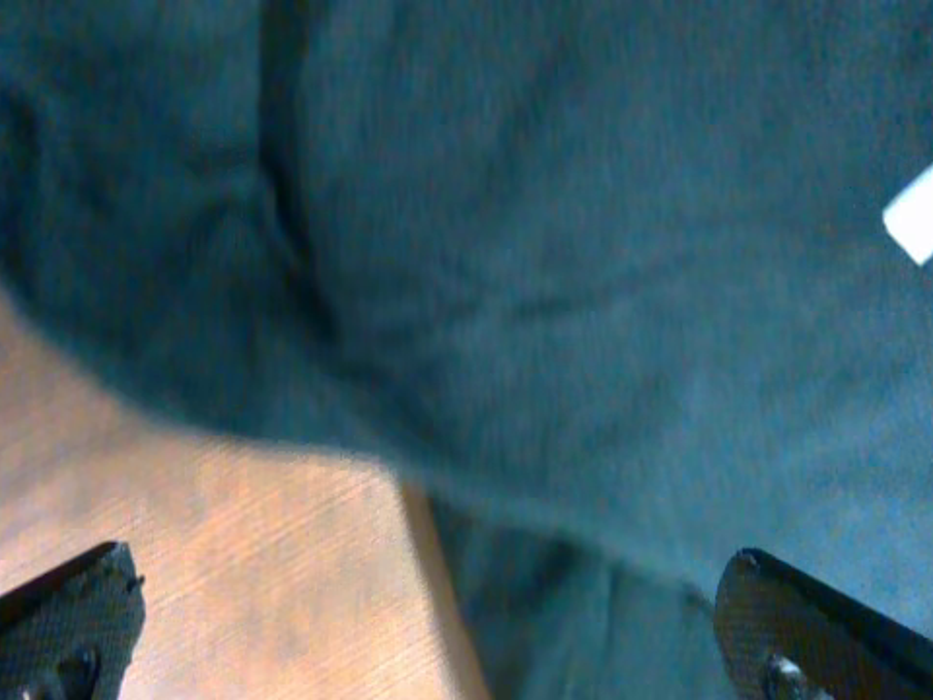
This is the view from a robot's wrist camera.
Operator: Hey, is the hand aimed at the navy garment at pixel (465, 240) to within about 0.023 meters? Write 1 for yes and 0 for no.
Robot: 0
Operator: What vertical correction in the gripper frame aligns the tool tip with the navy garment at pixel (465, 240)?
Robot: Up 1.5 inches.
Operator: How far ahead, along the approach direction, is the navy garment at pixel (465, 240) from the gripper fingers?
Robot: 2.0 inches.
